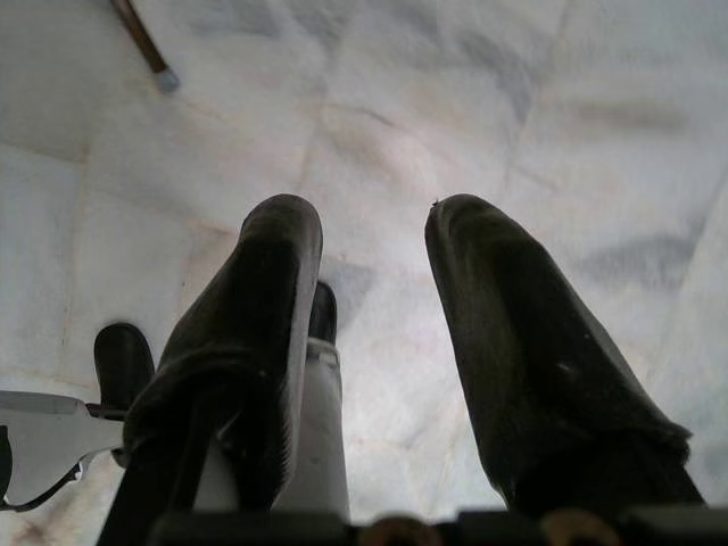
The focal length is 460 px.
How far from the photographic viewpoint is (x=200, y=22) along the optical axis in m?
0.616

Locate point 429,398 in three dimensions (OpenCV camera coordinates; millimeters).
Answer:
(96, 196, 674)

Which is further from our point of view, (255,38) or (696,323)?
(696,323)

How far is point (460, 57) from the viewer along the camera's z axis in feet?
2.127

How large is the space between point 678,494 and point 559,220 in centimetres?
66.0

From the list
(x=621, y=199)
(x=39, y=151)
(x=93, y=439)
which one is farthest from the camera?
(x=621, y=199)

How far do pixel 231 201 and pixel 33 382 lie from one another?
0.366 m

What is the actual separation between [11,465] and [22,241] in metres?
0.359

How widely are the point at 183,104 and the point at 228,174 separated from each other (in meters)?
0.110

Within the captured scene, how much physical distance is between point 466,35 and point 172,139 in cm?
43.4

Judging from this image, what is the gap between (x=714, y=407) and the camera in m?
0.730

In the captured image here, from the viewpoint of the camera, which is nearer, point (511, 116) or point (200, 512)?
point (200, 512)

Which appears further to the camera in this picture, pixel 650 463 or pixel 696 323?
pixel 696 323

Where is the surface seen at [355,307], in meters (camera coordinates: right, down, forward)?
(-0.012, 0.060, 0.655)

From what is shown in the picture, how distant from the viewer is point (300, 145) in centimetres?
63.4

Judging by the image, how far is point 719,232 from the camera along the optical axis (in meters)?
0.709

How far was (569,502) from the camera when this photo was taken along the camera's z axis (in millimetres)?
82

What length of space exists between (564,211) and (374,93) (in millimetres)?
326

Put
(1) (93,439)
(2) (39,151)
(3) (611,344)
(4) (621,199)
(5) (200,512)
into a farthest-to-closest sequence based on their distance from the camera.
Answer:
(4) (621,199) → (2) (39,151) → (1) (93,439) → (3) (611,344) → (5) (200,512)

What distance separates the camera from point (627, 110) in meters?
0.679

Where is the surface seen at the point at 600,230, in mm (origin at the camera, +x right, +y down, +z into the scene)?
(354, -52, 686)

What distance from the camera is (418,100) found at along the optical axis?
2.118 feet

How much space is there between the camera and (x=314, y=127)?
0.635 meters
